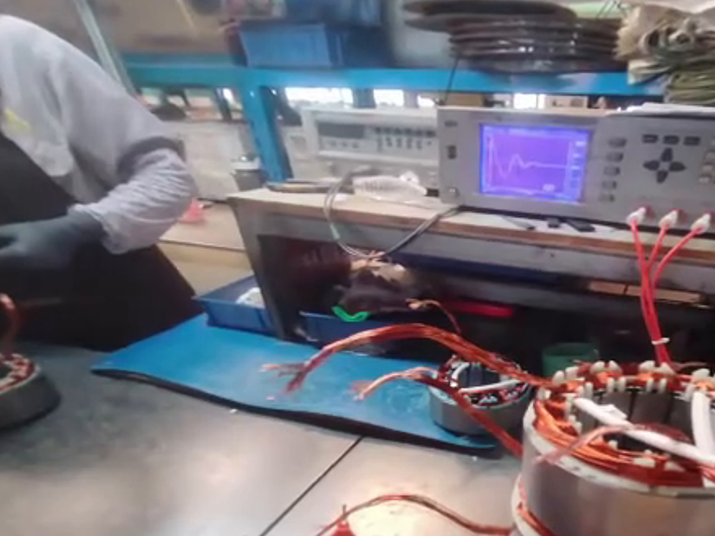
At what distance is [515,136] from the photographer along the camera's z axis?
1.845 ft

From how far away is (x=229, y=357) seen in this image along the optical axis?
81.3cm

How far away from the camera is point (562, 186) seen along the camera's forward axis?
1.809 feet

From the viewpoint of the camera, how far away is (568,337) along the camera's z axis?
2.536 ft

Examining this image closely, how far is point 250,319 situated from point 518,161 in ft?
1.740

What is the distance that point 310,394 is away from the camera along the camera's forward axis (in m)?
0.663

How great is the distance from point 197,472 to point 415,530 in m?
0.259

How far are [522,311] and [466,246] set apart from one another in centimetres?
31.6

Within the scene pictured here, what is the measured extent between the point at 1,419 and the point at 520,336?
2.218 feet

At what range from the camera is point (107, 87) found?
0.916 m

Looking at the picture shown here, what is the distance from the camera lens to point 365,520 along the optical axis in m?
0.459

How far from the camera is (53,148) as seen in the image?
2.995 feet

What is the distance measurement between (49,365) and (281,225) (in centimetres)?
46.7

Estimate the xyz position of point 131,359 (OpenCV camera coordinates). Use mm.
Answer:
(-321, 187, 857)

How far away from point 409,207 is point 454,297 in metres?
0.296

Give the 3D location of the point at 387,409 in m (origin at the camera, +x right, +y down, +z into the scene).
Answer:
(0.030, 0.218, 0.591)

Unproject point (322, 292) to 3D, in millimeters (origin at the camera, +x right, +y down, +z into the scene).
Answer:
(-48, 51, 823)

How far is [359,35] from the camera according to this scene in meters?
1.664
